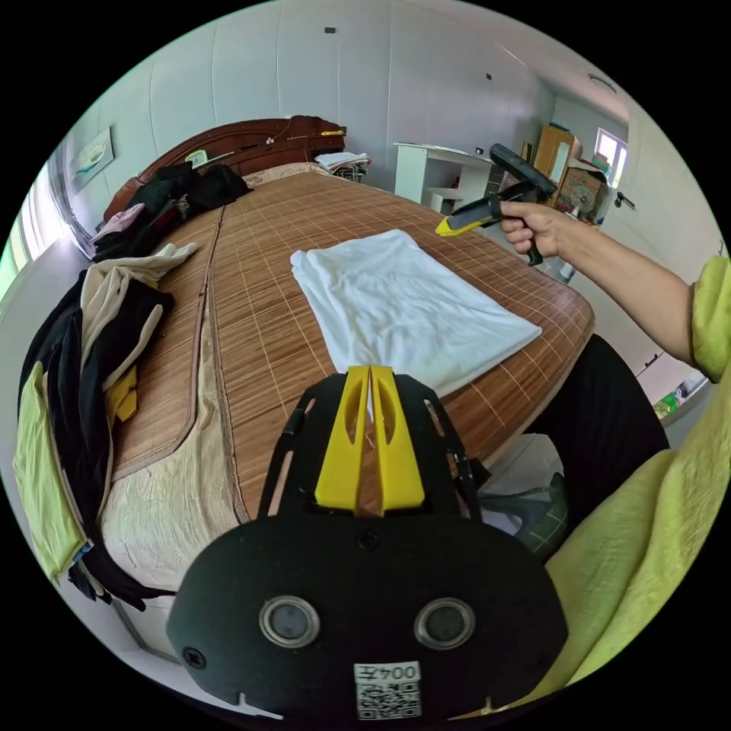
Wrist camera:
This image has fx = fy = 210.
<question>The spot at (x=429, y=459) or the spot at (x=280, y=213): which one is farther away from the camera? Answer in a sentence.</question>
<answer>Between the spot at (x=429, y=459) and the spot at (x=280, y=213), the object deeper in the scene is the spot at (x=280, y=213).</answer>
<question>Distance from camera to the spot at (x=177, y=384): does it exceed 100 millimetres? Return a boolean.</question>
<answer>true</answer>
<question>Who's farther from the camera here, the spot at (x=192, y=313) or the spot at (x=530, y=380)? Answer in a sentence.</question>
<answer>Of the spot at (x=192, y=313) and the spot at (x=530, y=380), the more remote from the camera is the spot at (x=192, y=313).</answer>
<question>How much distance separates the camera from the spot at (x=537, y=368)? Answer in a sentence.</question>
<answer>Looking through the camera, the spot at (x=537, y=368) is about 229 millimetres away.</answer>
